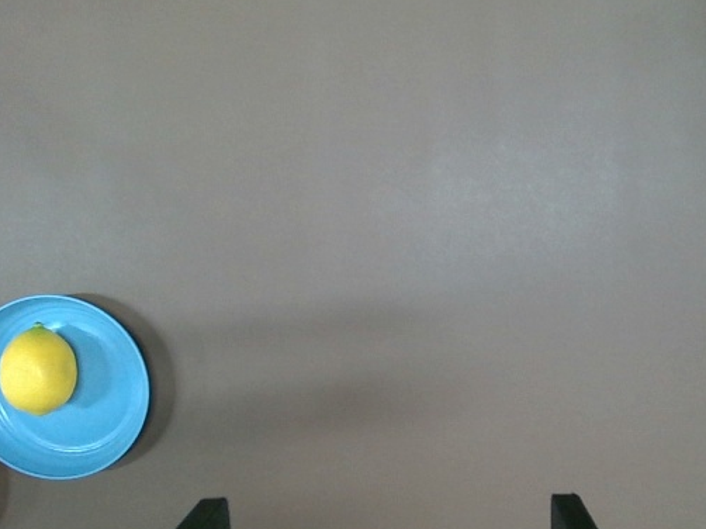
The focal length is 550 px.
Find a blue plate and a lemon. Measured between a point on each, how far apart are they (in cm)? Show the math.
Blue plate: at (108, 417), depth ~ 57.6 cm
Lemon: at (37, 370), depth ~ 52.7 cm
Gap in the image plane ~ 6.9 cm
Depth gap = 57.6 - 52.7 = 4.9 cm
Distance = sqrt(gap in the image plane**2 + depth gap**2) = sqrt(6.9**2 + 4.9**2) = 8.5 cm
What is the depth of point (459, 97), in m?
0.553
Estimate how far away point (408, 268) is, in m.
0.571
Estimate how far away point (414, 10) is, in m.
0.544
